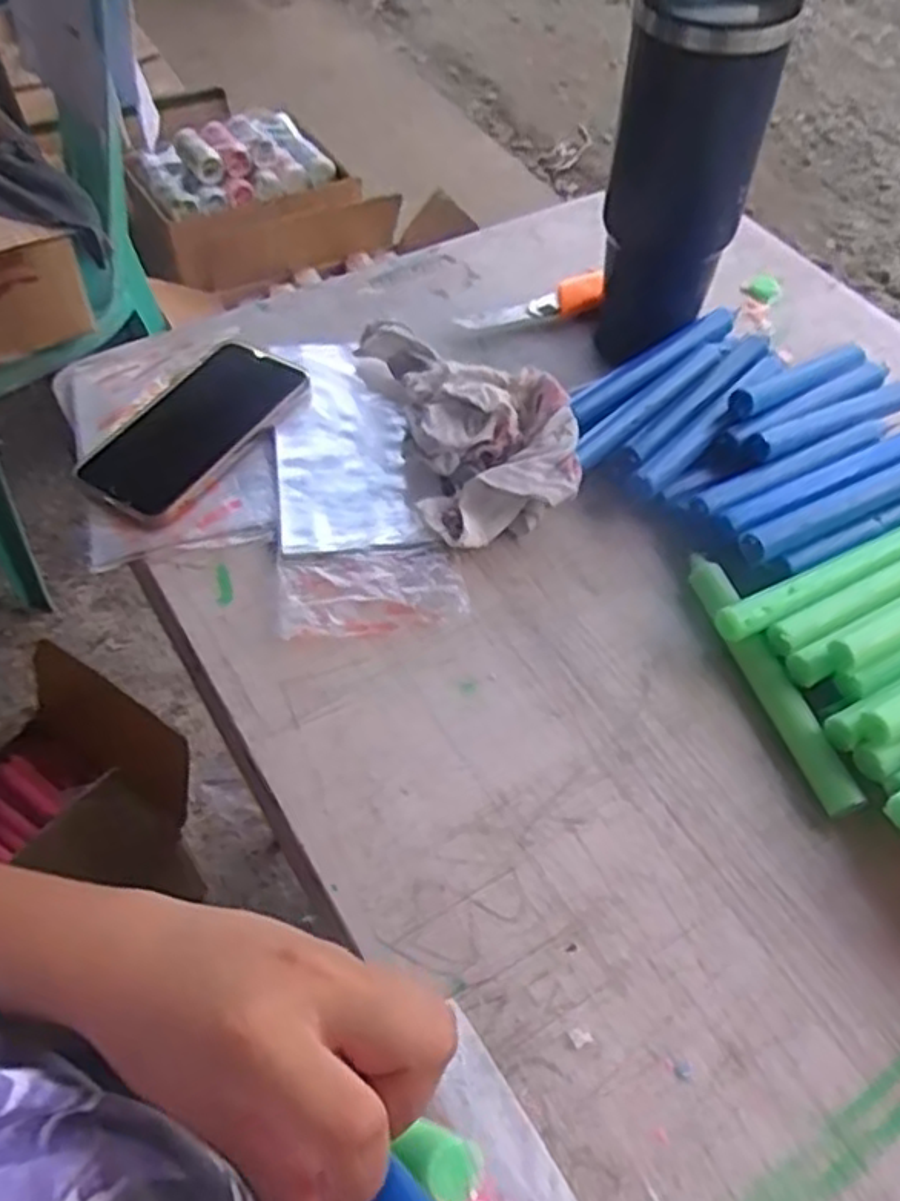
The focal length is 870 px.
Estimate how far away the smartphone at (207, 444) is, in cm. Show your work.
Edge pixels: (106, 505), (279, 358)
Real size across the line of sight ≈ 14.9 cm
Size in pixels = sqrt((279 - 106)^2 + (505 - 358)^2) = 227 px
Depth = focal length * real size / size in pixels = 870 * 14.9 / 227 = 57.1 cm
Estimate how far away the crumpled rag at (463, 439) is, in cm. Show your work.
Edge pixels: (386, 320), (483, 547)
Real size across the line of sight ≈ 15.7 cm
Size in pixels = sqrt((483 - 386)^2 + (547 - 320)^2) = 247 px
Depth = focal length * real size / size in pixels = 870 * 15.7 / 247 = 55.3 cm
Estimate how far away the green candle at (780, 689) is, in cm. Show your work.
Edge pixels: (692, 558), (850, 813)
Real size across the line of sight ≈ 16.1 cm
Size in pixels = sqrt((850 - 692)^2 + (813 - 558)^2) = 300 px
Depth = focal length * real size / size in pixels = 870 * 16.1 / 300 = 46.7 cm
